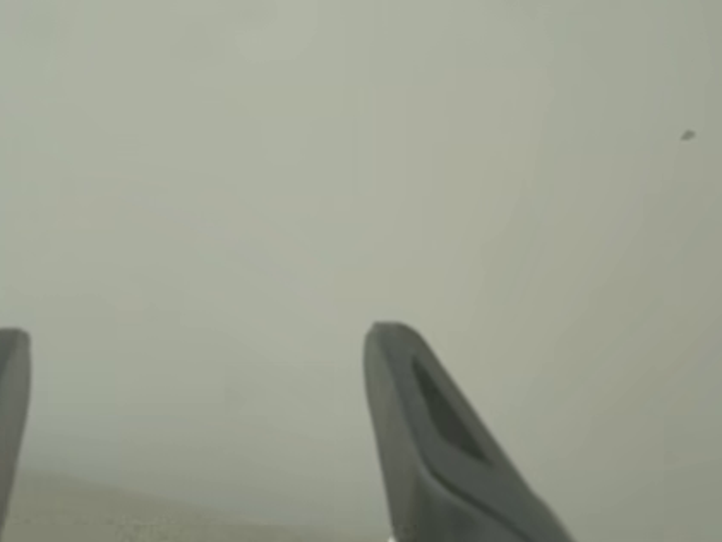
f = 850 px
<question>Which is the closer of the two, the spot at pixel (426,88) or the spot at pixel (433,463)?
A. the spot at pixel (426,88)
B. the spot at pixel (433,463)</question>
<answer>B. the spot at pixel (433,463)</answer>
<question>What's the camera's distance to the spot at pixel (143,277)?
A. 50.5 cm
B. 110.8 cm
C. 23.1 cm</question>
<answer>A. 50.5 cm</answer>
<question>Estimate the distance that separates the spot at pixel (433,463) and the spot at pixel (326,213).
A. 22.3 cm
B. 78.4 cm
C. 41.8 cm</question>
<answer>C. 41.8 cm</answer>
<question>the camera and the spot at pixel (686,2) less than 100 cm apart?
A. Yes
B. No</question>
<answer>A. Yes</answer>
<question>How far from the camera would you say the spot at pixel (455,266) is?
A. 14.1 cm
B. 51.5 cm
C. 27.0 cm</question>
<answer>B. 51.5 cm</answer>
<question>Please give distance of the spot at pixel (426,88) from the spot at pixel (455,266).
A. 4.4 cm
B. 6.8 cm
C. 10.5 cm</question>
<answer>C. 10.5 cm</answer>
